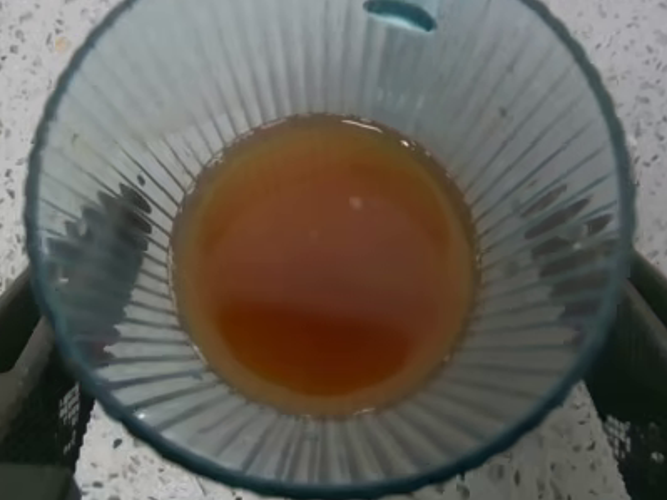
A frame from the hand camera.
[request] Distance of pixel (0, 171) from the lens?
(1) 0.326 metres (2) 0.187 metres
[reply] 2
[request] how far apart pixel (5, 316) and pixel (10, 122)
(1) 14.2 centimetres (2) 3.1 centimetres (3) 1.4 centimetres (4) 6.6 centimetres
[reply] 1
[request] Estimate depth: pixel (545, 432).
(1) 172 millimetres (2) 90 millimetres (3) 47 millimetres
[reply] 1
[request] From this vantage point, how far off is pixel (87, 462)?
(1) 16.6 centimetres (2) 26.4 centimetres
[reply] 1
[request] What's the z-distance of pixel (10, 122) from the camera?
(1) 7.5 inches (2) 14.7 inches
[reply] 1
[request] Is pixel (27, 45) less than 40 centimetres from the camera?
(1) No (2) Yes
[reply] 2
